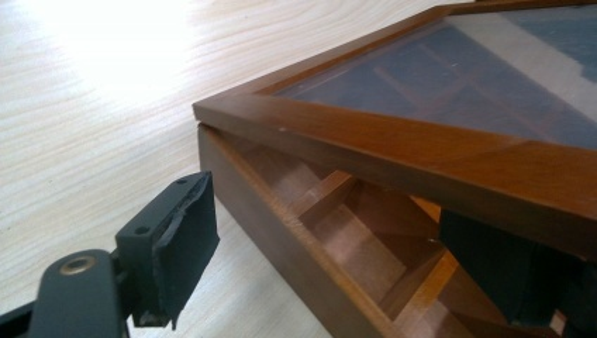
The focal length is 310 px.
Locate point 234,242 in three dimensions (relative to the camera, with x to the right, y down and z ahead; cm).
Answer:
(-3.7, 4.4, 17.8)

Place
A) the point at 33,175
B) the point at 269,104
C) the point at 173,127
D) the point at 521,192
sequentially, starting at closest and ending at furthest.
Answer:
the point at 521,192
the point at 269,104
the point at 33,175
the point at 173,127

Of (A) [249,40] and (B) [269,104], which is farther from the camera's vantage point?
(A) [249,40]

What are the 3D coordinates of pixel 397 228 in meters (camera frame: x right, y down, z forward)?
(0.060, 0.036, 0.182)

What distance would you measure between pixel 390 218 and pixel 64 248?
179 mm

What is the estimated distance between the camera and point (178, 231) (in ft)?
0.23

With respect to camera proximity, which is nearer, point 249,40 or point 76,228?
point 76,228

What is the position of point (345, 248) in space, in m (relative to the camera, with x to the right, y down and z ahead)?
(0.030, 0.050, 0.189)

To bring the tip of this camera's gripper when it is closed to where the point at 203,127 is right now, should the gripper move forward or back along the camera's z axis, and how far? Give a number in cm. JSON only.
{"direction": "forward", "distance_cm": 4.2}

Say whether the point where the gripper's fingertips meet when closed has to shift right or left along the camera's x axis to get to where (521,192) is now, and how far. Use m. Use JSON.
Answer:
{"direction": "right", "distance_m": 0.030}

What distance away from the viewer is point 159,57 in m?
0.25

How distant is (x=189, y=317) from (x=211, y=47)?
0.22 m

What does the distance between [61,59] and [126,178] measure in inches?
4.70

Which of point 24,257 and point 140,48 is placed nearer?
point 24,257

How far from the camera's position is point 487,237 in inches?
2.78

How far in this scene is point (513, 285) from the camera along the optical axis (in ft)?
0.21

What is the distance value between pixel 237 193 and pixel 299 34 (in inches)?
8.59

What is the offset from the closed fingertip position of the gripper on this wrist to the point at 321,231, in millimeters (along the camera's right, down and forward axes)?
(5, 33, 80)

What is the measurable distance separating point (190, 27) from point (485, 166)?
0.29 meters

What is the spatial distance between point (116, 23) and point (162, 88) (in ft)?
0.29

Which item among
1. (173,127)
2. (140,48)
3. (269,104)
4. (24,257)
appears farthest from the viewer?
(140,48)

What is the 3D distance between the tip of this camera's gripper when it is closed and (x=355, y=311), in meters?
0.05

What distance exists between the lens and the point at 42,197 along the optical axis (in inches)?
6.62

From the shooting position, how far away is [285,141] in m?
0.10

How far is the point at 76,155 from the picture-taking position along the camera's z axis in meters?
0.19

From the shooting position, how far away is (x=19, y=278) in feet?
0.48

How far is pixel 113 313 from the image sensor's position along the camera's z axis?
51 mm
